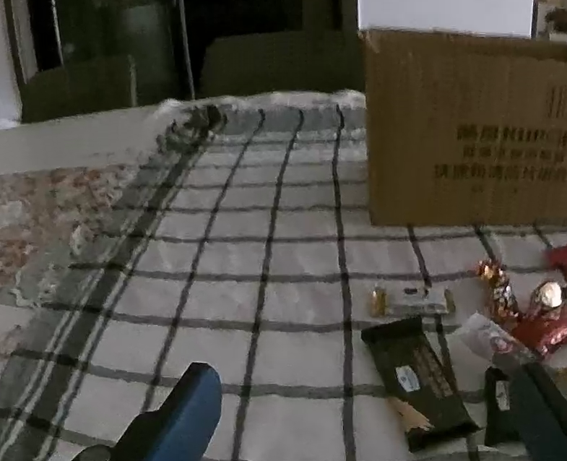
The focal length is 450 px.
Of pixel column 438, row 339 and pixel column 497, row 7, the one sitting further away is pixel column 497, row 7.
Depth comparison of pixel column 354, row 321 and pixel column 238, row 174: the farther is pixel column 238, row 174.
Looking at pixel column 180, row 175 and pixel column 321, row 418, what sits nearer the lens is pixel column 321, row 418.
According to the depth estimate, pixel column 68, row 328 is 307 millimetres from the camera.
